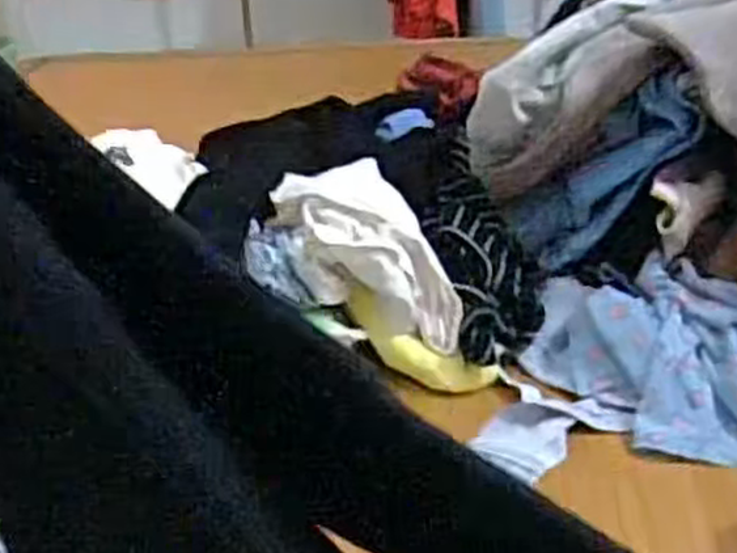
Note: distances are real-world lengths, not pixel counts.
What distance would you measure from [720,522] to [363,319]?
1.173ft

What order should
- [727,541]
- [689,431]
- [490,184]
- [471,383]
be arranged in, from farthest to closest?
[490,184]
[471,383]
[689,431]
[727,541]

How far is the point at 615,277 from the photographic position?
0.95 meters

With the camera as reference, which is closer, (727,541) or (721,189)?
(727,541)

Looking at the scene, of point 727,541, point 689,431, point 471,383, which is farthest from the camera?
point 471,383

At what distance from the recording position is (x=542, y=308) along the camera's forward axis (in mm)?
944

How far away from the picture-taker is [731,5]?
2.971ft

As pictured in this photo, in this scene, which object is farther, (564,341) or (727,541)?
(564,341)

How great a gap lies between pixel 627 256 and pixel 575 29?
23.2 centimetres

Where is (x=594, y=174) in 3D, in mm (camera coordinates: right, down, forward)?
(225, -100, 963)

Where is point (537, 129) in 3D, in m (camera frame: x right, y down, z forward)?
(0.172, -0.148, 0.987)

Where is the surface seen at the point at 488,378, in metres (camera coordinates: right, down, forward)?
(0.112, 0.095, 0.890)

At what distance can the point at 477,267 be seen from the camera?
95.3 cm

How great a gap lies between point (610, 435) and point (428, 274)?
0.22 meters

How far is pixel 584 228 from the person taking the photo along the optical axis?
0.97 meters

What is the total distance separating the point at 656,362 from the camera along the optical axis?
2.749 ft

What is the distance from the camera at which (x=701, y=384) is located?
81.8cm

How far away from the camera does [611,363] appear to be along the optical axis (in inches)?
34.01

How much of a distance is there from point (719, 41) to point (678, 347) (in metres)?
0.29

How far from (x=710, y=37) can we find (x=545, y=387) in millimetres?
355

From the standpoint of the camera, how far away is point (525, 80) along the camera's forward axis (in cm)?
97.9

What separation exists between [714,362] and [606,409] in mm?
101

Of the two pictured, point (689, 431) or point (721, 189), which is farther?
point (721, 189)
